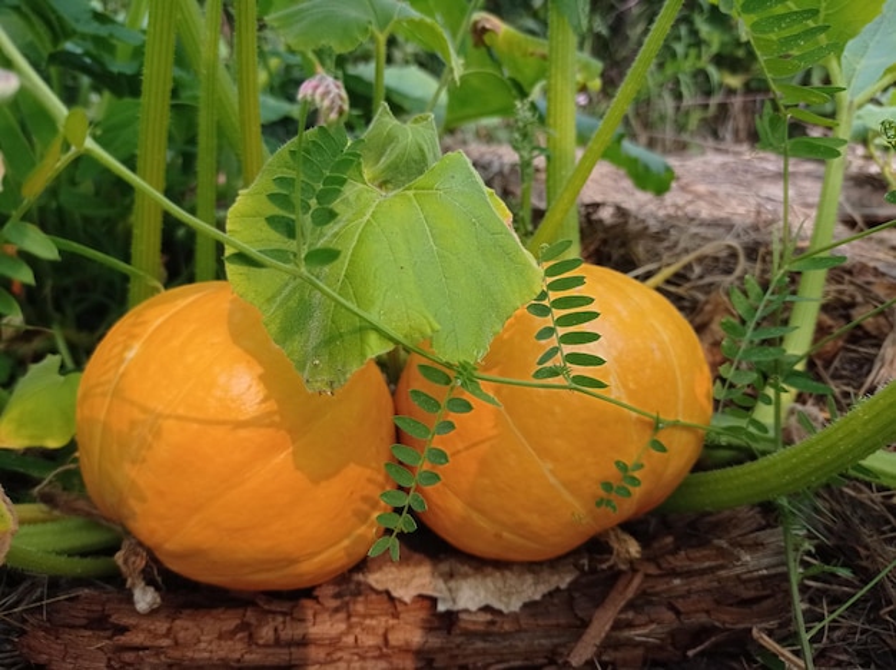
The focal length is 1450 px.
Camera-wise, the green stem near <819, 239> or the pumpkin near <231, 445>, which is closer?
the pumpkin

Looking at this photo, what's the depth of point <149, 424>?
~0.749 m

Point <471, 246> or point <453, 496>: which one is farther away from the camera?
point <453, 496>

